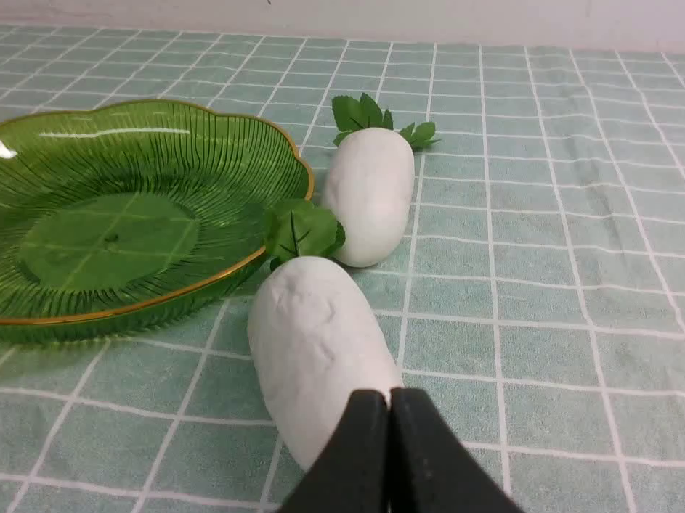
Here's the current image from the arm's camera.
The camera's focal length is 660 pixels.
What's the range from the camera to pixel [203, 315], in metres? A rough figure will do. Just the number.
0.35
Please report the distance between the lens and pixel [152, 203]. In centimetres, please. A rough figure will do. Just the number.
45
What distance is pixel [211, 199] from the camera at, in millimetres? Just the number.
446
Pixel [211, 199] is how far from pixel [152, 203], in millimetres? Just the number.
39
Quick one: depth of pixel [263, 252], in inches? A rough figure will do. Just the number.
13
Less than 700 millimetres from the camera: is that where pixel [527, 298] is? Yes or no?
yes
